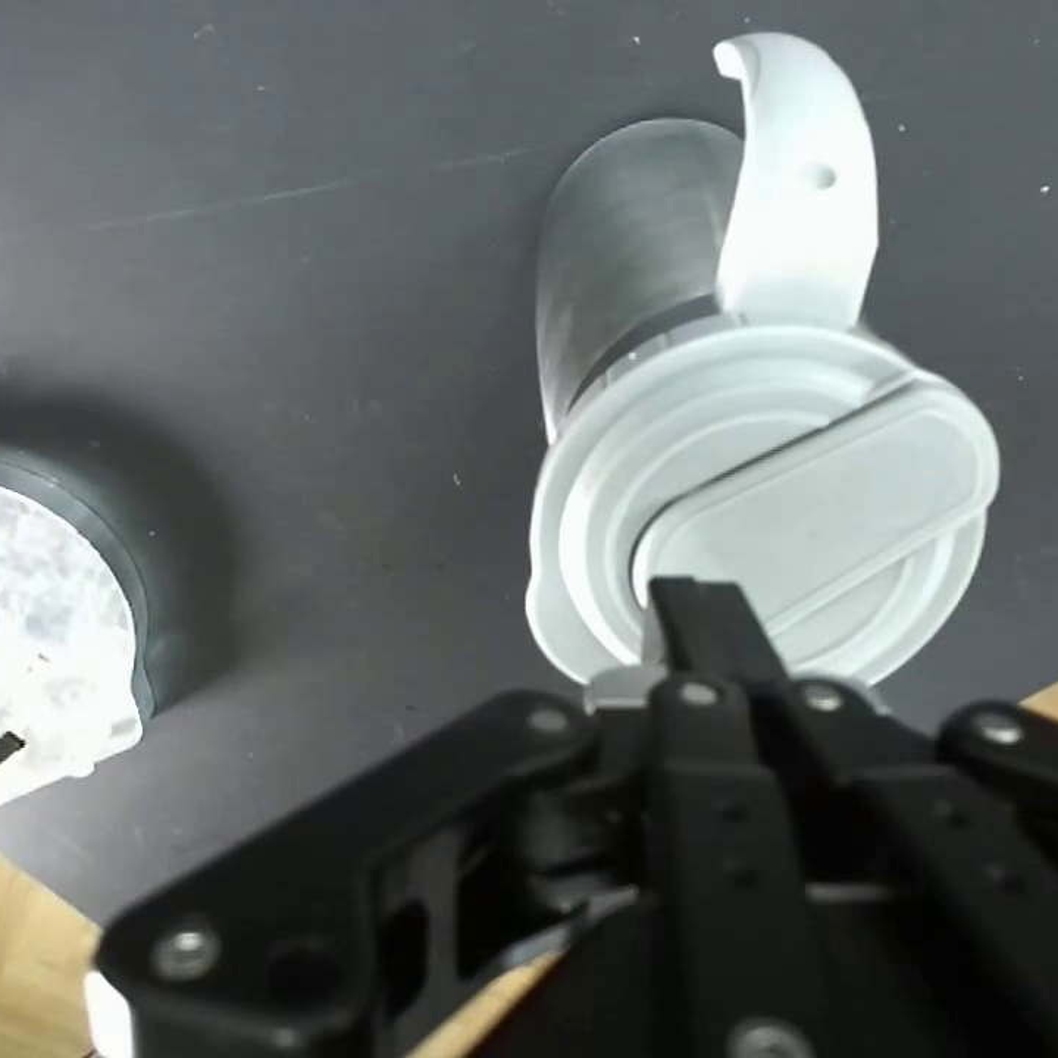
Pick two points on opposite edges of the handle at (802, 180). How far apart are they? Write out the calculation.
True size ≈ 2.5 cm
Opposite edges: (737, 181), (874, 180)
Size in the image = √((874 − 737)² + (181 − 180)²) = 137 px
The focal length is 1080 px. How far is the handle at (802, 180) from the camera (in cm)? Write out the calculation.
Depth = focal length × true size / size in the image = 1080 × 2.5 / 137 = 19.7 cm
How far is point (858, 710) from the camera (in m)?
0.127
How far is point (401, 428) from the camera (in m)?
0.458
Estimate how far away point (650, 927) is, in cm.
9.1
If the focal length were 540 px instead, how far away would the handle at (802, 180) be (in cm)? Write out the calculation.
Depth = focal length × true size / size in the image = 540 × 2.5 / 137 = 9.9 cm
